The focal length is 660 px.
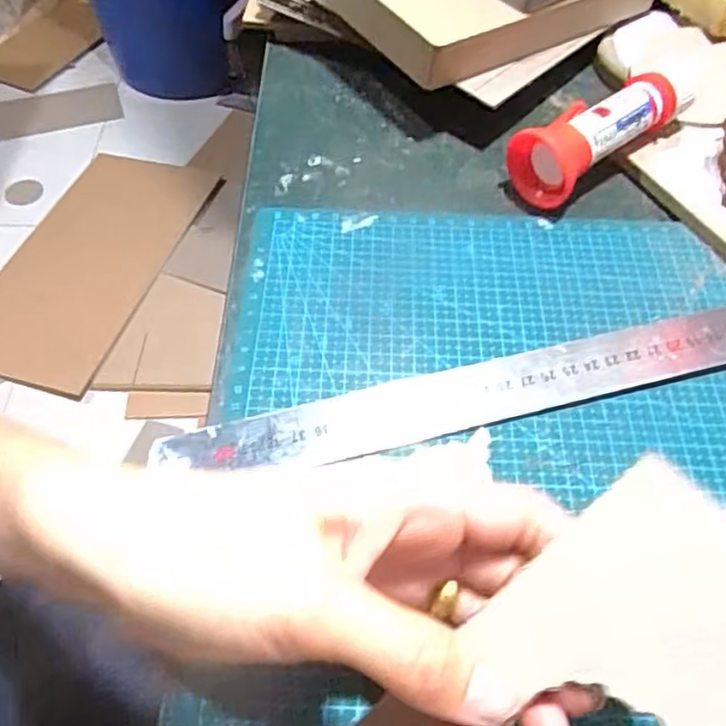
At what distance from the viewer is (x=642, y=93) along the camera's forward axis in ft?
1.128

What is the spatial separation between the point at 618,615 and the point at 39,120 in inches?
73.93

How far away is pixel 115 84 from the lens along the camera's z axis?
1687 mm

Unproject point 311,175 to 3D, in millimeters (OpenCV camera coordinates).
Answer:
(-28, -102, 359)

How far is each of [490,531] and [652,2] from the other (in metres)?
0.394

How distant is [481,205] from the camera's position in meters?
0.349

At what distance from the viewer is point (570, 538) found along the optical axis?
0.596ft

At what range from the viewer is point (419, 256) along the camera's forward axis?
324 mm

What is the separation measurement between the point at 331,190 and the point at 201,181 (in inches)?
45.78

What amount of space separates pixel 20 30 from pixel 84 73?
0.277 meters

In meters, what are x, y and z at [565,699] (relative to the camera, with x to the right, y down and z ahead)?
(0.051, 0.085, 0.167)

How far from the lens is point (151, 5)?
1.466 meters

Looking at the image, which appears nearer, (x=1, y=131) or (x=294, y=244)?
(x=294, y=244)

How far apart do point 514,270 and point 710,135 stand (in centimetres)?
15.4

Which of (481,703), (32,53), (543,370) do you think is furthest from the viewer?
(32,53)

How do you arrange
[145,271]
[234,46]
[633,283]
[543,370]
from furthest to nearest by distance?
[234,46] > [145,271] > [633,283] > [543,370]

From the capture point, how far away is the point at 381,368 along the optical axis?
0.941 ft

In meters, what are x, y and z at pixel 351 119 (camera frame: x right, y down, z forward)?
(-0.007, -0.143, 0.388)

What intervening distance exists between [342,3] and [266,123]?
0.080 metres

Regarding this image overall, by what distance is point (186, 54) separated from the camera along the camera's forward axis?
1.573 meters

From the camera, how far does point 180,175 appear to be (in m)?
1.450

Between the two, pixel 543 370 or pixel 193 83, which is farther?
pixel 193 83

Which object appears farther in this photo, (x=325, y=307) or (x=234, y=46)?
(x=234, y=46)
